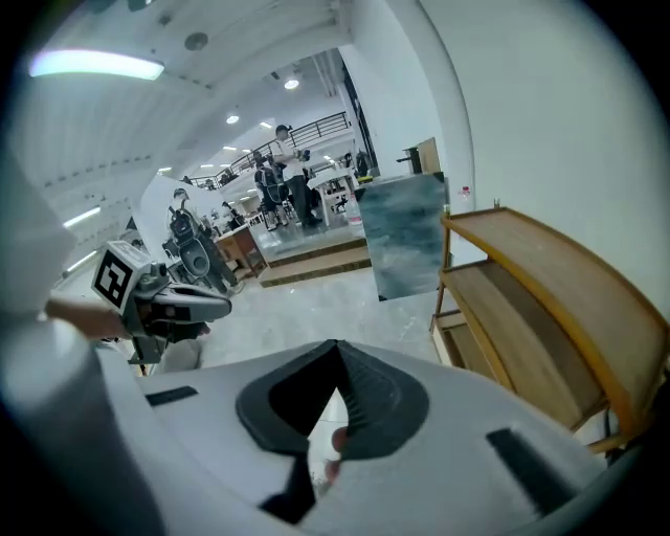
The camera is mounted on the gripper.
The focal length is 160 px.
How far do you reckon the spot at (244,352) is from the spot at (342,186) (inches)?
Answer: The spot at (244,352) and the spot at (342,186) sit about 95.7 in from each other.
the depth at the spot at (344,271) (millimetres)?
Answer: In this image, the depth of the spot at (344,271) is roughly 1693 mm.
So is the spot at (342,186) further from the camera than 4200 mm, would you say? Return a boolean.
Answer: false
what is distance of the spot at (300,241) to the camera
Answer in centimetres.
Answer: From the lens, the spot at (300,241) is about 232.0 cm away.
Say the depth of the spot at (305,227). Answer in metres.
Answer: The spot at (305,227) is at a depth of 2.927 m.
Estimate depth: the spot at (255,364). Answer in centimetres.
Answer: From where the picture was taken, the spot at (255,364) is about 6.2 cm away.
